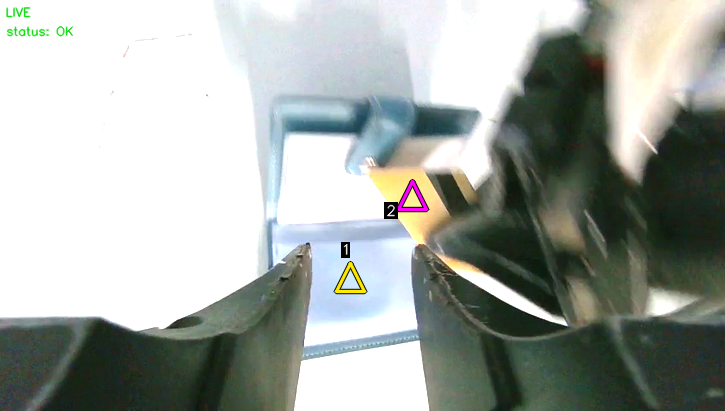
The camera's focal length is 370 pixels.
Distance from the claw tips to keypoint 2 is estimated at 0.042 metres.
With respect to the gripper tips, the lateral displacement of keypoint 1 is 0.008 metres left.
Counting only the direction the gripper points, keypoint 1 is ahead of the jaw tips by 0.030 metres.
